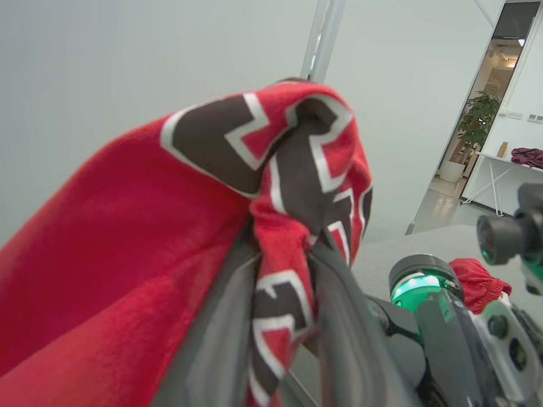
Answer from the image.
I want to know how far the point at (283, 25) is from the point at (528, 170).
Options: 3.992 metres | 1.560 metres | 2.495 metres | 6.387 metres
3.992 metres
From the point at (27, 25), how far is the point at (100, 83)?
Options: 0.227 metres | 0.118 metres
0.118 metres
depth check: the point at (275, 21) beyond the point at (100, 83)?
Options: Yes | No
Yes
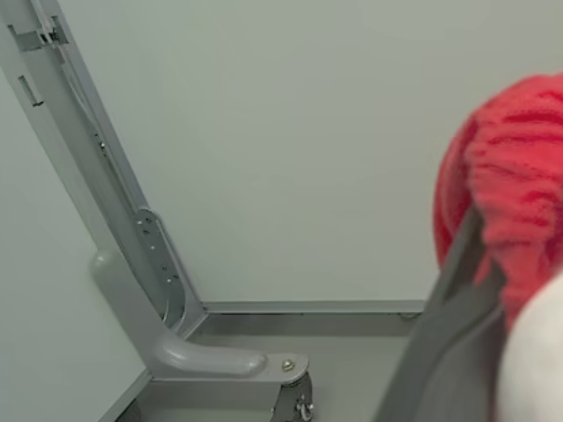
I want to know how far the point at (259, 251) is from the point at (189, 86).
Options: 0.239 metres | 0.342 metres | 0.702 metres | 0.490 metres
0.239 metres
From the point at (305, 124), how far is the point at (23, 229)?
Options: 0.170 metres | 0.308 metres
0.308 metres
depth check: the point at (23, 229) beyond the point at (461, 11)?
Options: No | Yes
Yes
